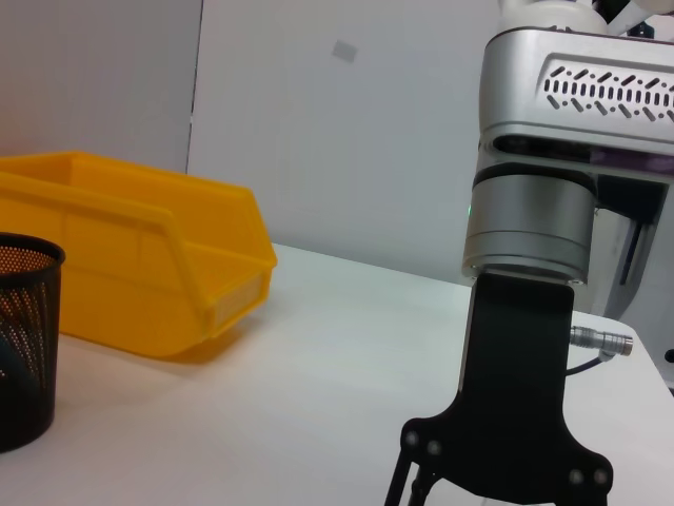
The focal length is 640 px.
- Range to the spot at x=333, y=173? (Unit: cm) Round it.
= 87
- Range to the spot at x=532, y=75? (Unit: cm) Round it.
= 23
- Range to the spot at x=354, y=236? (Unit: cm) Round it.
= 88
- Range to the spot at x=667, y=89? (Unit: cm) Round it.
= 22
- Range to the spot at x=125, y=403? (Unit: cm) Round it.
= 42
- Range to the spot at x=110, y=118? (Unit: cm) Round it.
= 70
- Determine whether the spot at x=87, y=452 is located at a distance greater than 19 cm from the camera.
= yes
